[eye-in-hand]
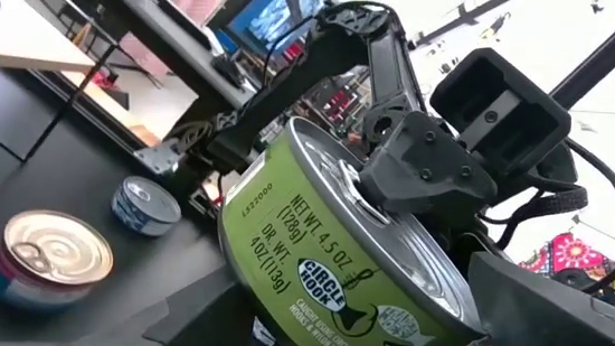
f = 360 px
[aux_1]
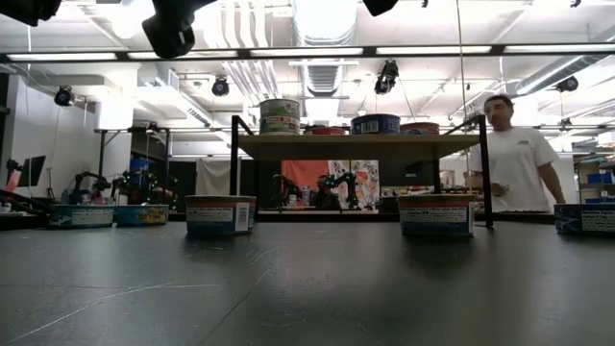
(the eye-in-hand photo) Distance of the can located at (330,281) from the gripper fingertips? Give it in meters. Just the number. 0.03
